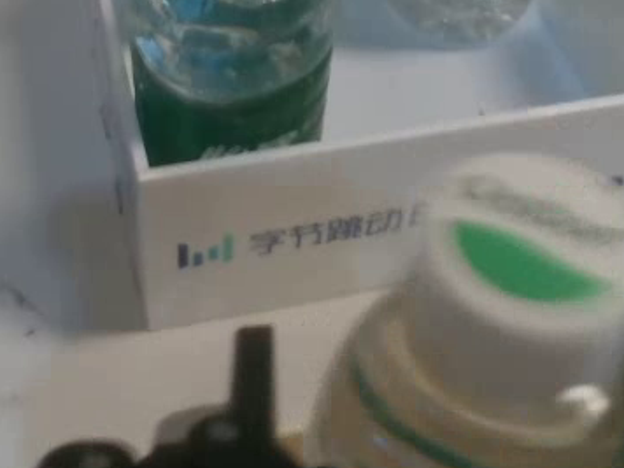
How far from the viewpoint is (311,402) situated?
1.114ft

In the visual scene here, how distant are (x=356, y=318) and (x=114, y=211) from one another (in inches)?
3.76

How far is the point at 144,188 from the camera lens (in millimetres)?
290

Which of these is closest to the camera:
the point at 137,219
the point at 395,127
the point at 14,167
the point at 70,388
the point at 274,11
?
the point at 274,11

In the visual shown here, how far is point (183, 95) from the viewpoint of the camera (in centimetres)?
28.6

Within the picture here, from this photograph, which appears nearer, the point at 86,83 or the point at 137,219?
the point at 137,219

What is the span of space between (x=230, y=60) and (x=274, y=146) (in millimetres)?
37

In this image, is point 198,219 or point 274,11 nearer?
point 274,11

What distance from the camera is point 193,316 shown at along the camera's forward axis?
13.81 inches

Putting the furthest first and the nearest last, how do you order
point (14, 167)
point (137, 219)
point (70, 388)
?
point (14, 167) → point (70, 388) → point (137, 219)

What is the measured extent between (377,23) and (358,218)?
14.2cm

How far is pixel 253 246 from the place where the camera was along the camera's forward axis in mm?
329

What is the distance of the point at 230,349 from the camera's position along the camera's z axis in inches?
13.78

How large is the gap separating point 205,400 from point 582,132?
5.65 inches

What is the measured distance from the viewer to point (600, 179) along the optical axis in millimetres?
351

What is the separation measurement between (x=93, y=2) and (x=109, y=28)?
1.66 inches

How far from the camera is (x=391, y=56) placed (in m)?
0.436

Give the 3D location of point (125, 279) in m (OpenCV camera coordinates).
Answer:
(-0.064, 0.016, 0.362)

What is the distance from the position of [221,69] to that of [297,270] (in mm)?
91

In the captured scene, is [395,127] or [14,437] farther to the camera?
[395,127]

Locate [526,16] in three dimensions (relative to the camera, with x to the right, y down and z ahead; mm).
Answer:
(90, -92, 451)

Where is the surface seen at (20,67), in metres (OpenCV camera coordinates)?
(-0.117, -0.067, 0.418)

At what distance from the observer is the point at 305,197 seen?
31.6 cm
